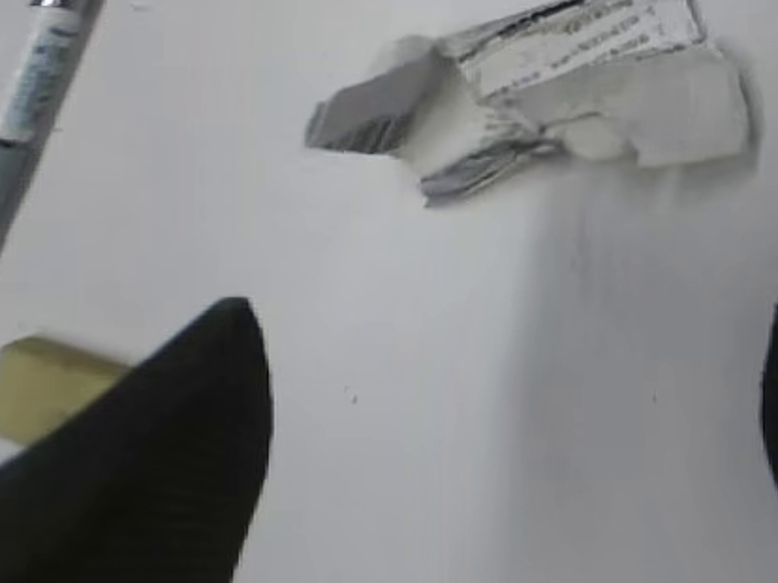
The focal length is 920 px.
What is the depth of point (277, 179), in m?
0.212
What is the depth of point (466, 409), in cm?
20.7
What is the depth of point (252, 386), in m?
0.113
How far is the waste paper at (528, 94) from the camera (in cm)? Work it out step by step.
True size ≈ 9.1 cm
Opposite edges: (307, 130), (737, 62)
Size in the image = sqrt((737 - 307)^2 + (130 - 62)^2) = 435 px
Distance from the camera = focal length * true size / size in the image = 920 * 9.1 / 435 = 19.2 cm
